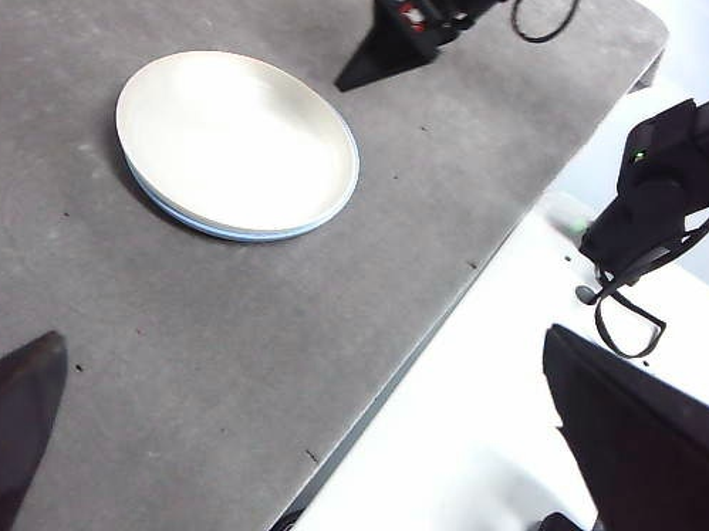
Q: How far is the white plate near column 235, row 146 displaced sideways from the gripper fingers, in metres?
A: Left 0.063 metres.
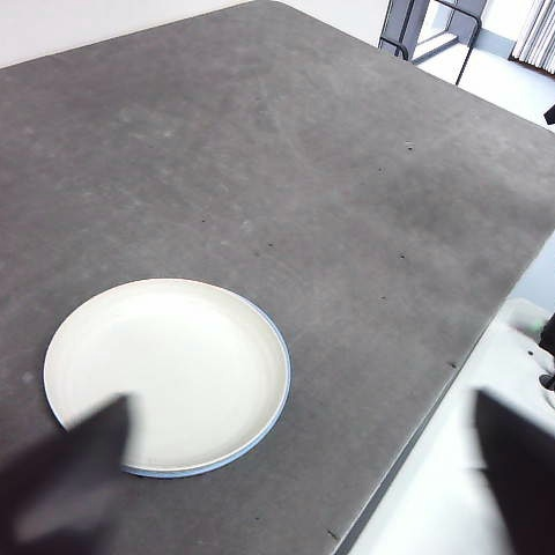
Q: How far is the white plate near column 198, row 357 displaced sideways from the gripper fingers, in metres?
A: Left 0.101 metres.
